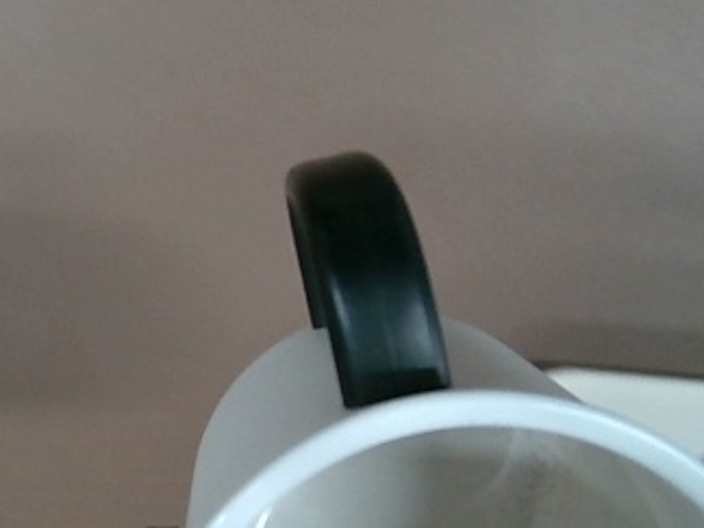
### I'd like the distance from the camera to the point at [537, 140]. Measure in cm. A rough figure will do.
39 cm

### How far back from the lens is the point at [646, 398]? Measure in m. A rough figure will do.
0.42 m

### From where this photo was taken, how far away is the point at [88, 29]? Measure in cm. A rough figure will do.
36 cm

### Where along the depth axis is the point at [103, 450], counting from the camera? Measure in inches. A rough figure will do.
16 in

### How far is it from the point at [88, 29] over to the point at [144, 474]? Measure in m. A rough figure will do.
0.22 m

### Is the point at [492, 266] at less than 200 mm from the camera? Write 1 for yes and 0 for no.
0

